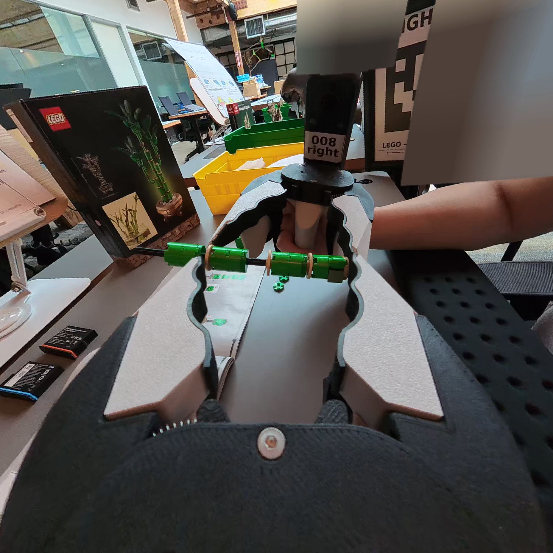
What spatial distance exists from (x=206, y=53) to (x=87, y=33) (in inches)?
213.57

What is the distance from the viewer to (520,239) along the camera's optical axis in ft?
1.064

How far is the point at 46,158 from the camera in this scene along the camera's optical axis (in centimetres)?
35.0

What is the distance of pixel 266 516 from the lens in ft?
0.135

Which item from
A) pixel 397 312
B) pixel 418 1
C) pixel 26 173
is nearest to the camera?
pixel 397 312

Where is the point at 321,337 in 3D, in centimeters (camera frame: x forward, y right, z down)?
(27.7, 5.1, 7.0)

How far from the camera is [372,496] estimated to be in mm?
43

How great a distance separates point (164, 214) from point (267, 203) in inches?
14.31

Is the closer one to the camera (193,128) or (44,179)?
(44,179)

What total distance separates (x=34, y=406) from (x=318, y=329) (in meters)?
0.323

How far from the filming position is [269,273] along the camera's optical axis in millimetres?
153

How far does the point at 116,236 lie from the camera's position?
0.417 m

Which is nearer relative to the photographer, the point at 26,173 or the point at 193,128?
the point at 26,173

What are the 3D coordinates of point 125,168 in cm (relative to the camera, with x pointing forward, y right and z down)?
(40.9, -25.7, -18.4)

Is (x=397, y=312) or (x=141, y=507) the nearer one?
(x=141, y=507)

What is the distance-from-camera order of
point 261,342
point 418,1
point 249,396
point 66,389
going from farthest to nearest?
point 418,1
point 261,342
point 249,396
point 66,389

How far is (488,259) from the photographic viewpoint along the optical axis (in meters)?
1.303

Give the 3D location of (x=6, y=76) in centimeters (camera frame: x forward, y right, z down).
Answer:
(328.6, -366.4, -271.6)

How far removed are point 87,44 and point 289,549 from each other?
23.089 feet

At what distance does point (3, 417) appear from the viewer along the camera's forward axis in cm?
25.8

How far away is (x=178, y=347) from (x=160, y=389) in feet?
0.047

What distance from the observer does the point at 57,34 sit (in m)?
3.928

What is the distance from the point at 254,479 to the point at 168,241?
523 mm
